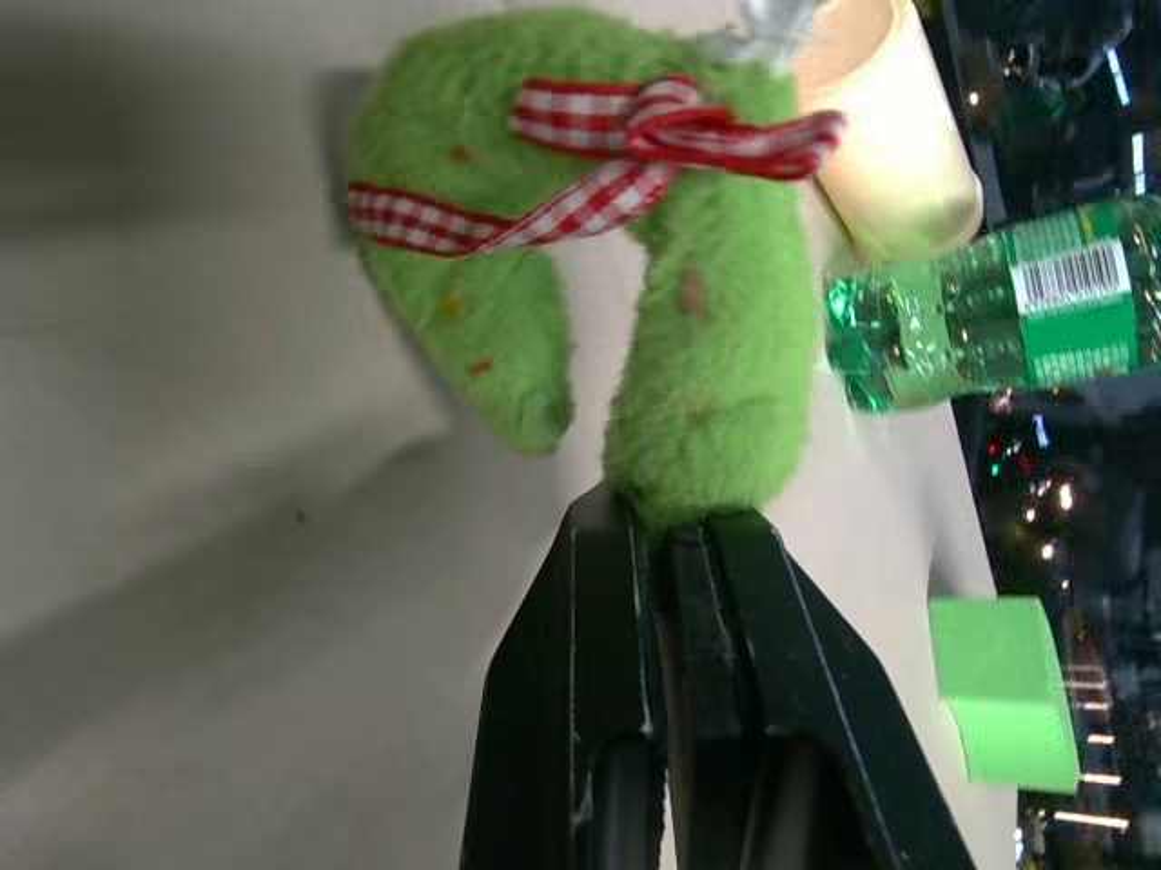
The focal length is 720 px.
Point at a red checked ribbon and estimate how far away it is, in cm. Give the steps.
Pixel: (655, 131)
Opposite edges: (580, 84), (607, 228)
Size in pixels = sqrt((607 - 580)^2 + (228 - 84)^2) = 147 px
True size ≈ 1.5 cm
Depth = focal length * true size / size in pixels = 720 * 1.5 / 147 = 7.3 cm
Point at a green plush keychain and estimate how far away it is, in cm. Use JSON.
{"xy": [517, 131], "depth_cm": 7.8}
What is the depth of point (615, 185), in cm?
7.5
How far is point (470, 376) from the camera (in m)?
0.099
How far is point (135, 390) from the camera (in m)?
0.076
